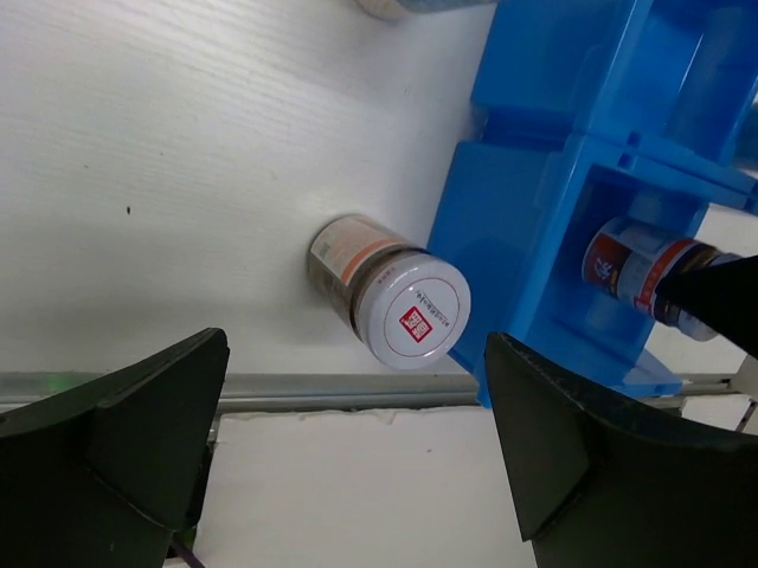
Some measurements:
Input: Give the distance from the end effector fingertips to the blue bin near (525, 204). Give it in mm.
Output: Approximately 148 mm.
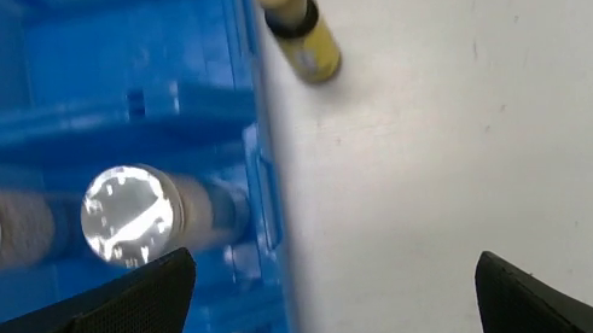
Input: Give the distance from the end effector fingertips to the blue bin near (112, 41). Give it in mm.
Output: Approximately 388 mm.
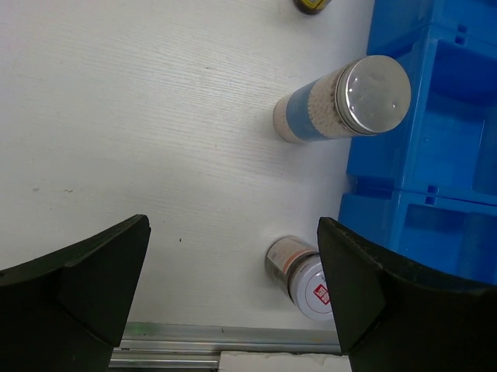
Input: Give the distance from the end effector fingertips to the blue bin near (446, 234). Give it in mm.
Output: Approximately 411 mm.
